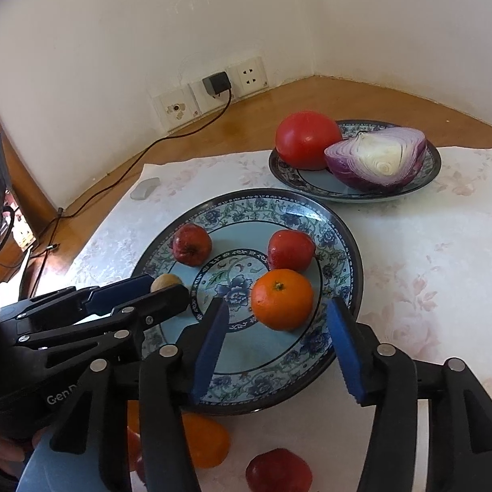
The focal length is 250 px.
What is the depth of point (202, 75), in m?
0.442
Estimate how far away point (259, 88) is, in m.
0.523
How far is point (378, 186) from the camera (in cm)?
16.4
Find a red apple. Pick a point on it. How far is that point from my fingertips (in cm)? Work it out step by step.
Where the fingertips would meet: pixel (281, 307), depth: about 12.9 cm
Red apple: pixel (192, 242), depth: about 17.3 cm
Forward = object depth - fingertip depth = 17.3 - 12.9 = 4.4 cm
Right of the fingertips: about -6.4 cm
Down from the fingertips: about -3.4 cm
Straight-line distance = sqrt(forward^2 + right^2 + down^2) = sqrt(4.4^2 + (-6.4)^2 + (-3.4)^2) = 8.5 cm
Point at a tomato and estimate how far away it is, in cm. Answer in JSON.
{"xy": [304, 135], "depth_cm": 21.0}
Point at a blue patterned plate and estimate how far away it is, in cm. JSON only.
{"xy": [263, 365], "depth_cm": 12.6}
